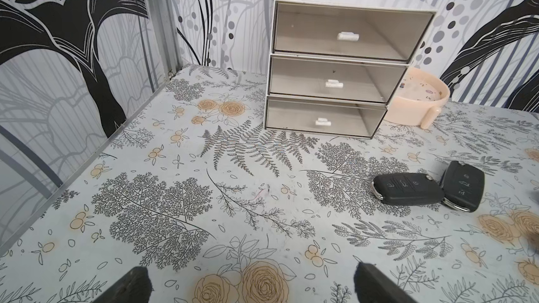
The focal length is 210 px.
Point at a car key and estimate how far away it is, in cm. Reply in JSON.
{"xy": [407, 188], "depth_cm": 22.5}
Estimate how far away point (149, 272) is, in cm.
17.7
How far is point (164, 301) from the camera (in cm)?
16.3
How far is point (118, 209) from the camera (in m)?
0.214
